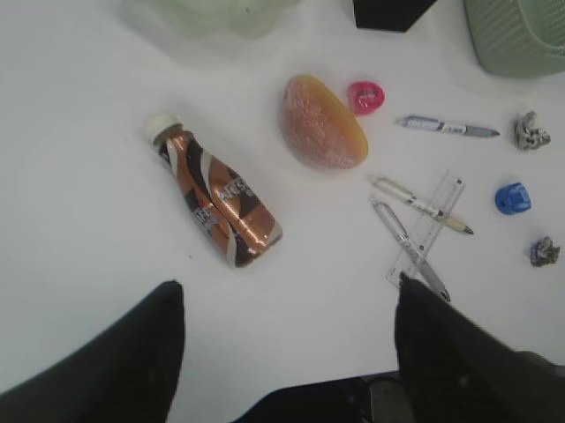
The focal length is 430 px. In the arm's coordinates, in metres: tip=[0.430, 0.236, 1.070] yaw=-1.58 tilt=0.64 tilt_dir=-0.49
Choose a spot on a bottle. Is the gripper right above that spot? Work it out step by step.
Bottle: at (217, 199)
Going straight down, the gripper lands at: (178, 286)
Gap right in the picture ~ 0.024 m
Gap up in the picture ~ 0.076 m
Picture right, in the arm's axes = (cos(yaw), sin(yaw)) = (cos(-1.58), sin(-1.58)) = (-0.009, -1.000)
Picture up, in the arm's axes = (-sin(yaw), cos(yaw)) = (1.000, -0.009)
Move = gap right * picture right + gap up * picture up = 0.024 * (-0.009, -1.000) + 0.076 * (1.000, -0.009) = (0.076, -0.025) m
New position = tip + move = (0.430, 0.236) + (0.076, -0.025) = (0.506, 0.211) m
Distance to move = sqrt(0.076**2 + (-0.025)**2) = 0.080 m
Lined up (within 0.02 m)? 0.080 >= 0.02, so no
